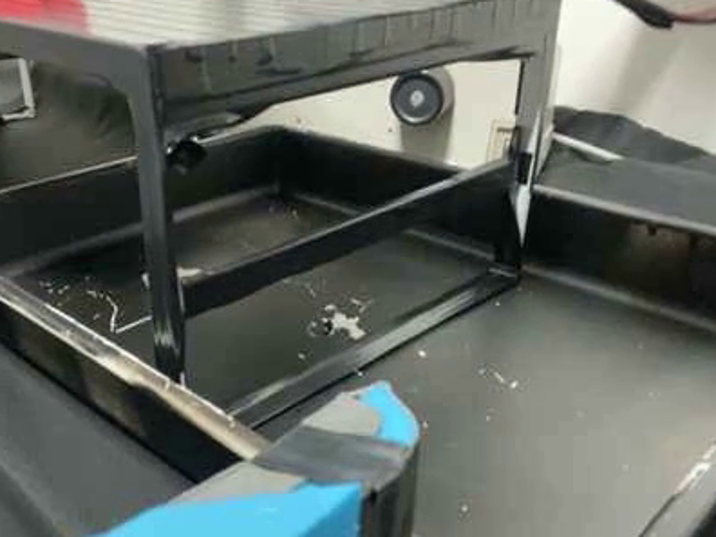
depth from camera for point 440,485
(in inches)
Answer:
Somewhere near 11.4 inches.
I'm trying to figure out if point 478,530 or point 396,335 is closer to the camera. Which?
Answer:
That's point 478,530.
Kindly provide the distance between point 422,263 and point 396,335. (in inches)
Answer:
Straight line: 3.7 inches.
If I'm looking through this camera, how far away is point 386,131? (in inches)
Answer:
Approximately 23.3 inches.
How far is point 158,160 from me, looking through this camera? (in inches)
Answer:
Somewhere near 9.6 inches.
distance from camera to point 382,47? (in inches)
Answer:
I'd say 12.0 inches.
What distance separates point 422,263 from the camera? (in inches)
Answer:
Roughly 18.3 inches.
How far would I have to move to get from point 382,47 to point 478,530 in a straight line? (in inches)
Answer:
Approximately 6.9 inches.
